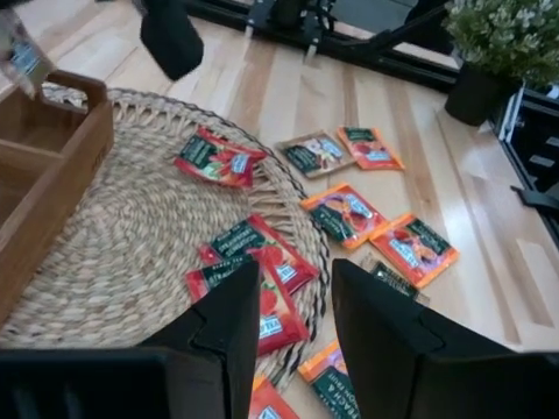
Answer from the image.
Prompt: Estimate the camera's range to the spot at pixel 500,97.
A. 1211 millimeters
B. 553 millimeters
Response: B.

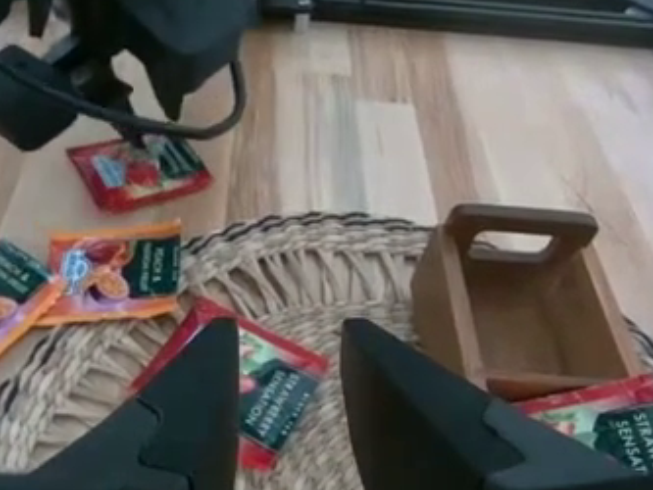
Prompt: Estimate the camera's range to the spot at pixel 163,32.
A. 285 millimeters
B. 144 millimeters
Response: A.

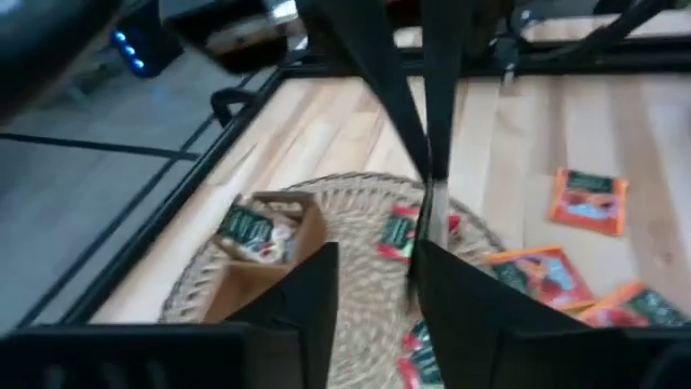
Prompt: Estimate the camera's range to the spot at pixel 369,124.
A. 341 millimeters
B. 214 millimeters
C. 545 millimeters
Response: C.

